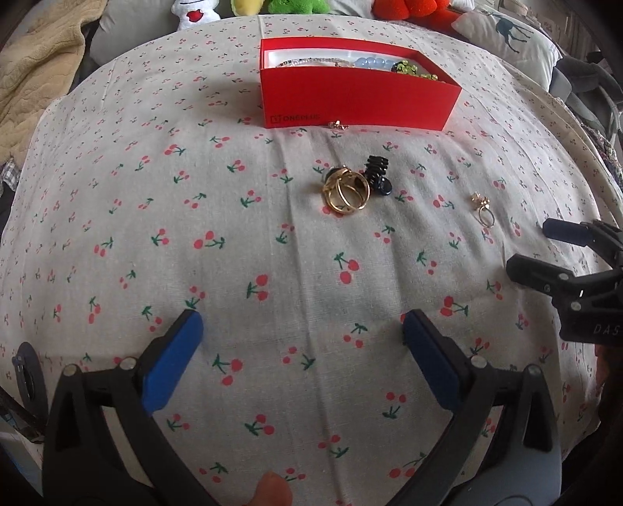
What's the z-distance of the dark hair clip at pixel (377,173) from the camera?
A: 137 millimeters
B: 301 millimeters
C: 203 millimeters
A

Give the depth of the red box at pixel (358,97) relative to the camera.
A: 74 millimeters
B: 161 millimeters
B

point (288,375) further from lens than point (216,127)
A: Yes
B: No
B

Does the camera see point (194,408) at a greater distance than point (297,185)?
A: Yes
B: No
B

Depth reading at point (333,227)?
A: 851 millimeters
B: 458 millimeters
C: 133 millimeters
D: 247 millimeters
C

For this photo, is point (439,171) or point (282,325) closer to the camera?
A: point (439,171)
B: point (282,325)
B

